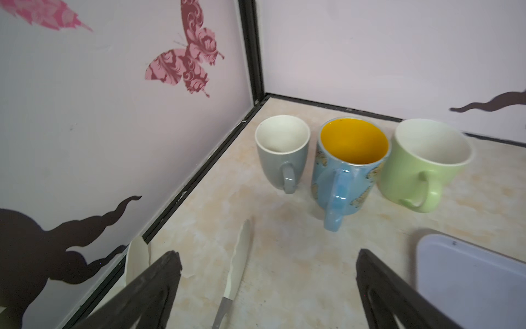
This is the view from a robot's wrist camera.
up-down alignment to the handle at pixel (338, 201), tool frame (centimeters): down 4
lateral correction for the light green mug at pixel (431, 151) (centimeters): right 23
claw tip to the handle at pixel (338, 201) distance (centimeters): 13
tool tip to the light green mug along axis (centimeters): 17
